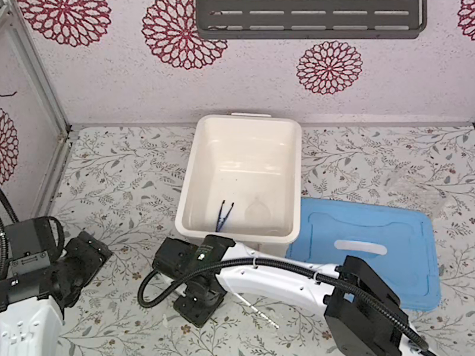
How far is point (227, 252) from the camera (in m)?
0.667
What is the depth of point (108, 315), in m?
0.902
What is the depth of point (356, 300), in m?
0.614
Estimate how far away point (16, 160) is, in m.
1.053
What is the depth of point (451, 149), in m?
1.193
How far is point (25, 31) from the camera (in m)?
1.034
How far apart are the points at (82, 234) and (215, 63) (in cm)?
56.7
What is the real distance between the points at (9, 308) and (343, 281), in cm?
42.0
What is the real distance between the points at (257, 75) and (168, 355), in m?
0.700
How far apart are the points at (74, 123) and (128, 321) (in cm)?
63.6
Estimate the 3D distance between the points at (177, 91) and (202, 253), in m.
0.632
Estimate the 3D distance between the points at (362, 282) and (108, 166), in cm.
80.2
